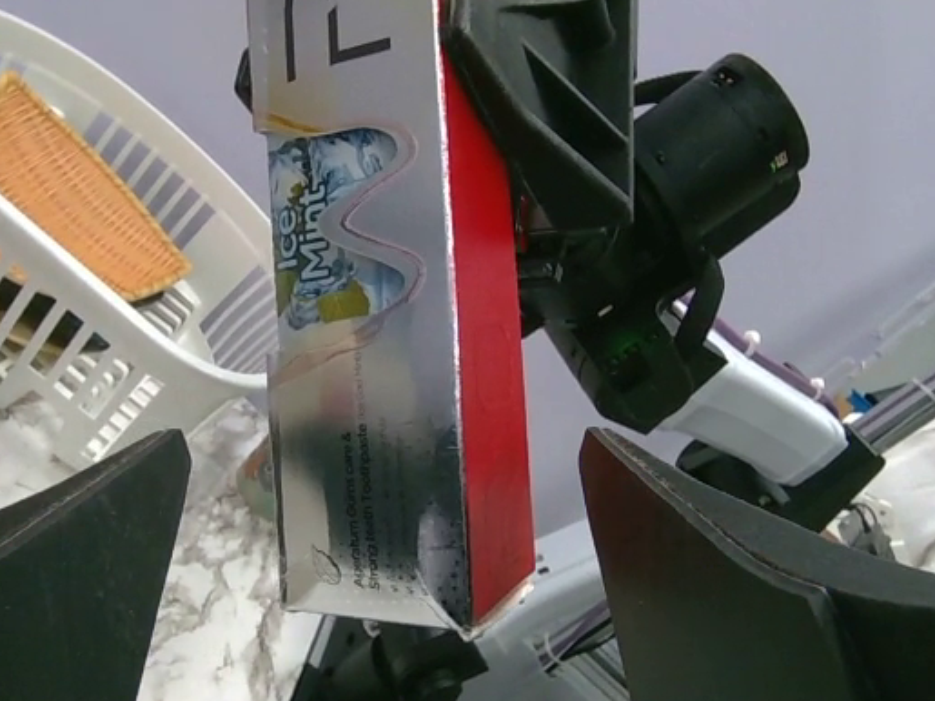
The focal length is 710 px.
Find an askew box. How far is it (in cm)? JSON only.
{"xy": [394, 387], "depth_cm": 13.2}
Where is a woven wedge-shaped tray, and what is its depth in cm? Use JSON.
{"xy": [15, 142], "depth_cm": 61.7}
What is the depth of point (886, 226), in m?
0.731
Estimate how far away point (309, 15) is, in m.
0.142
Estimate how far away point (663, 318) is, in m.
0.321
